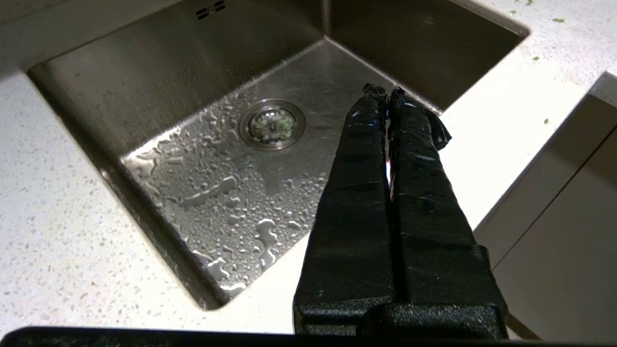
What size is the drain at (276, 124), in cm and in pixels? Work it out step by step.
Real size ≈ 11.4 cm
Edges: (239, 124), (305, 124)
Apparent size = 305 − 239 = 66 px
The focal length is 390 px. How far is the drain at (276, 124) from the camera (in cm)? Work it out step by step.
Distance = focal length × real size / apparent size = 390 × 11.4 / 66 = 67.4 cm
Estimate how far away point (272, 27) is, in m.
0.702
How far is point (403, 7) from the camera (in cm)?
64.5
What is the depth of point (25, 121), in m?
0.396
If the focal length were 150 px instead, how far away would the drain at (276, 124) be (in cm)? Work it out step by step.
Distance = focal length × real size / apparent size = 150 × 11.4 / 66 = 25.9 cm
